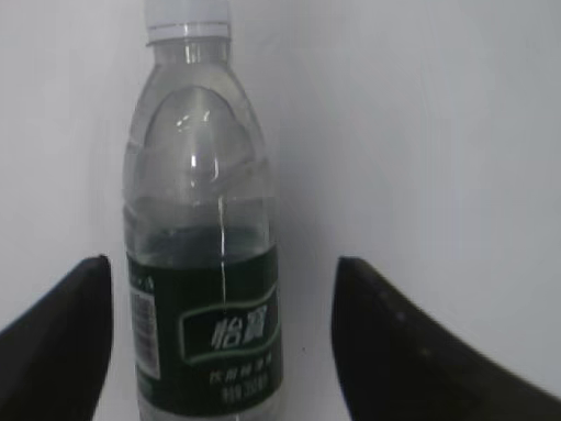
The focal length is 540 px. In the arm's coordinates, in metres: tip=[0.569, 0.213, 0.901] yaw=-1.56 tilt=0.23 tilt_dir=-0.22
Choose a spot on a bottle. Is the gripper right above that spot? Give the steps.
Bottle: pixel (199, 185)
Spot straight below the gripper: (208, 226)
Offset right in the image ≈ -0.004 m
Offset up in the image ≈ 0.014 m
Image right, in the arm's axes = (cos(yaw), sin(yaw)) = (cos(-1.56), sin(-1.56)) = (0.011, -1.000)
Image up, in the arm's axes = (-sin(yaw), cos(yaw)) = (1.000, 0.011)
Move = offset right × image right + offset up × image up = -0.004 × (0.011, -1.000) + 0.014 × (1.000, 0.011) = (0.014, 0.004) m
New position = tip + move = (0.569, 0.213) + (0.014, 0.004) = (0.583, 0.217) m
Distance to move = √(0.014² + 0.004²) = 0.015 m
Lined up (within 0.02 m)? 0.015 < 0.02, so yes
